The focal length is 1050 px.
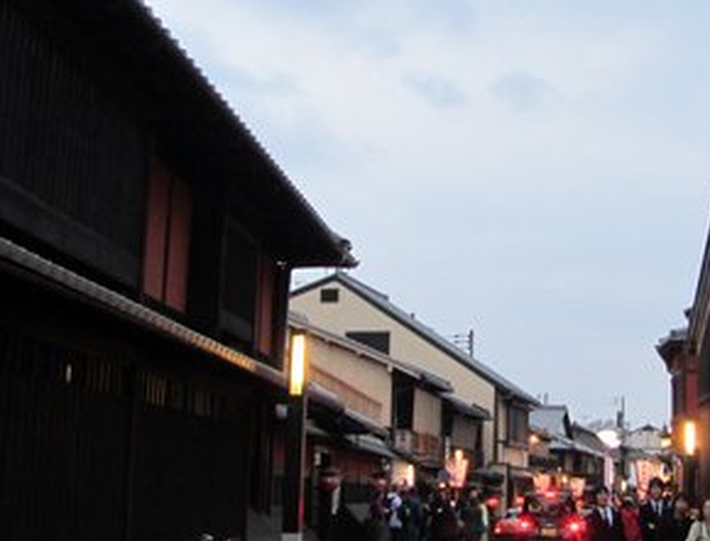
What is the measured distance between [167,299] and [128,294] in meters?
2.00

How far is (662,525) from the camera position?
1418cm

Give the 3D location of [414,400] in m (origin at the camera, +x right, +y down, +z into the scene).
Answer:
(2.66, 5.73, 46.07)

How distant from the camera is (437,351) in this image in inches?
2222

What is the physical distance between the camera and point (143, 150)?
1400cm

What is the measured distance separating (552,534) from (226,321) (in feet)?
63.4

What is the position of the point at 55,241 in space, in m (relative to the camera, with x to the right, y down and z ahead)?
(-3.06, -0.28, 11.39)

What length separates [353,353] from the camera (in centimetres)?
4475

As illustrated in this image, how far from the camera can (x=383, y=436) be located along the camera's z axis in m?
31.1

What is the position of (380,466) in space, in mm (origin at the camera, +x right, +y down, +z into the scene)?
(882, 6629, 35324)

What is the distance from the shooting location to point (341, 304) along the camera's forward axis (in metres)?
54.3

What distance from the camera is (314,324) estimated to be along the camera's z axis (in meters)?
52.2

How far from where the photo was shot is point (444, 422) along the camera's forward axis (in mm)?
51692

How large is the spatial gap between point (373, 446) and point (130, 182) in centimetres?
1977

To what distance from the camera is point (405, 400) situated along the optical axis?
45565 mm
